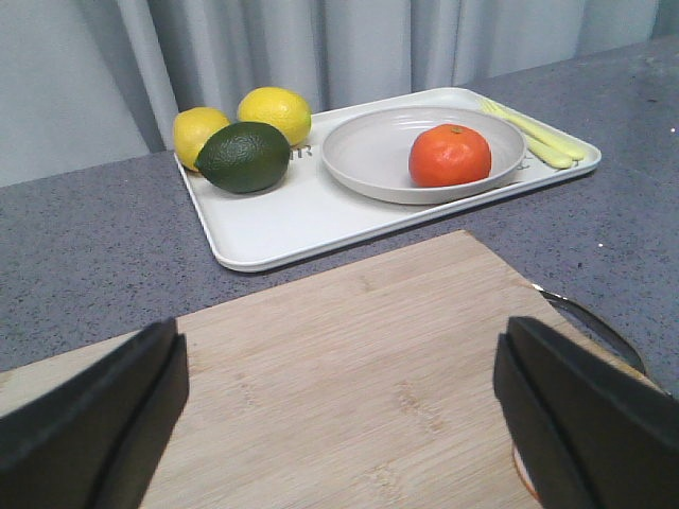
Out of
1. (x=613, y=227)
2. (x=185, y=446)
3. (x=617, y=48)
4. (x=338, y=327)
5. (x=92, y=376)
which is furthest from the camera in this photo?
(x=617, y=48)

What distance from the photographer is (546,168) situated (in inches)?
19.84

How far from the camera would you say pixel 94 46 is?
1.741 ft

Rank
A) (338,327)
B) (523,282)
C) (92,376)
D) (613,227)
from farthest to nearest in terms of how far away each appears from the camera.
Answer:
1. (613,227)
2. (523,282)
3. (338,327)
4. (92,376)

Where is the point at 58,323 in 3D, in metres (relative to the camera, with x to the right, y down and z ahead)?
(-0.195, 0.065, 0.364)

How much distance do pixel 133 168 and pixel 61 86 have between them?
10.4 centimetres

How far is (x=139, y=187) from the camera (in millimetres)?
531

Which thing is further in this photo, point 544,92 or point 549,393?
point 544,92

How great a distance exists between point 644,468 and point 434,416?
0.204 metres

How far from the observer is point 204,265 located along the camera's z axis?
0.410 m

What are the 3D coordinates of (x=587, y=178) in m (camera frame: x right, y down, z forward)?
(0.230, -0.049, 0.487)

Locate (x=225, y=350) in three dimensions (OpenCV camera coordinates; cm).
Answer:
(-6.8, 7.1, 30.9)

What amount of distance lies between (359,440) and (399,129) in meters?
0.411

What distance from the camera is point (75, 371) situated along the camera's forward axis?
303 millimetres

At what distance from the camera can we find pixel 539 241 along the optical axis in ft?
1.337

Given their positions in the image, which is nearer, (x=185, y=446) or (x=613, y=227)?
(x=185, y=446)

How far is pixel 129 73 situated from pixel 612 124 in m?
0.538

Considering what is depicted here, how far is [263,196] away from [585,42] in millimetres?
638

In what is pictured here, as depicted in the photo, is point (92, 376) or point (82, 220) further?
point (82, 220)

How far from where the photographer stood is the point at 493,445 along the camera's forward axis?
0.248 metres

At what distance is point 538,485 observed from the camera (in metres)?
0.097

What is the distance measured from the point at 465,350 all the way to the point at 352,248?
14.4cm

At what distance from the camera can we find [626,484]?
0.073 metres
